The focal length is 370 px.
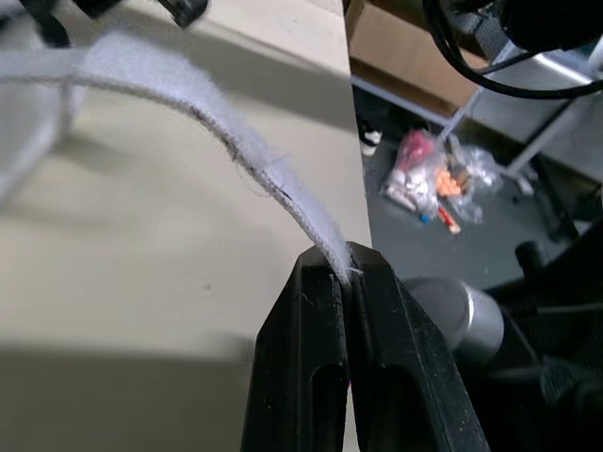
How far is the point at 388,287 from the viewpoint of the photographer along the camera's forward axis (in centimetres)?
7.2

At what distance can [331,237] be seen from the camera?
76mm

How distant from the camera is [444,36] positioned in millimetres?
226

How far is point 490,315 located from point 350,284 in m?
0.281

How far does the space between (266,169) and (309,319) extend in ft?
0.092

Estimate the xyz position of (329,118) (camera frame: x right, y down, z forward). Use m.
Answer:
(0.016, -0.066, 0.227)

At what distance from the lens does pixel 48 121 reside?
0.130 meters

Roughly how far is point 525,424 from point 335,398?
226mm

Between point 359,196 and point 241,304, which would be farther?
point 359,196

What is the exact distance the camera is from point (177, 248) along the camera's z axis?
0.416ft

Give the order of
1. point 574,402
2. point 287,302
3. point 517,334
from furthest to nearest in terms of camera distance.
point 517,334 → point 574,402 → point 287,302

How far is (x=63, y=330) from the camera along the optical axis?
0.098 meters

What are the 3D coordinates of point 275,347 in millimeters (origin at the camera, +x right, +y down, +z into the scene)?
(-5, 21, 64)

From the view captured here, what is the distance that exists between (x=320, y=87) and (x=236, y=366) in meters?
0.197

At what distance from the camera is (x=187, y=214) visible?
13.8 cm

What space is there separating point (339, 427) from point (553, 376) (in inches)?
9.48

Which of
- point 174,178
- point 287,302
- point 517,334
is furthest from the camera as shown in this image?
point 517,334

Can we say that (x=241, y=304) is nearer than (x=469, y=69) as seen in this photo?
Yes

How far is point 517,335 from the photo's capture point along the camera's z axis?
30.4cm

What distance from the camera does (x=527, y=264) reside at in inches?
20.12

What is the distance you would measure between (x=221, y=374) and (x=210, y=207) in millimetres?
64

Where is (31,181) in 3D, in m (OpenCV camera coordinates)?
(-0.091, -0.015, 0.122)

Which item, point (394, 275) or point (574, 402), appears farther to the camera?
point (574, 402)
